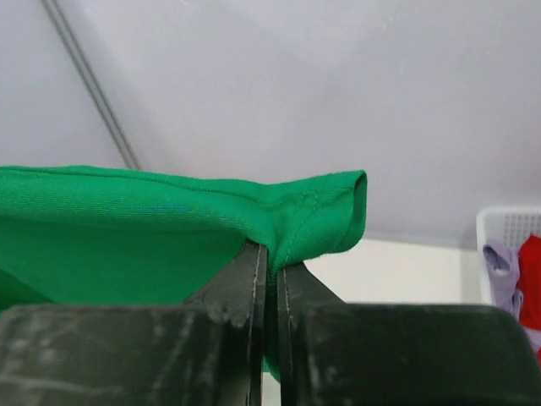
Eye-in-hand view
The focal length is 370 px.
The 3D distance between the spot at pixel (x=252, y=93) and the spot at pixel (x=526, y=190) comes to 0.567m.
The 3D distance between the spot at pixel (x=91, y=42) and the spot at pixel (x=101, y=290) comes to 0.913m.
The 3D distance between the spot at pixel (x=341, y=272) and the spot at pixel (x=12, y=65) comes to 0.851m.
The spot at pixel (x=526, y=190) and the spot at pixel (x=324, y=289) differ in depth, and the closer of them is the spot at pixel (x=324, y=289).
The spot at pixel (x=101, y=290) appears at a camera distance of 0.174m.
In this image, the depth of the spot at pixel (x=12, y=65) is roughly 0.812m.
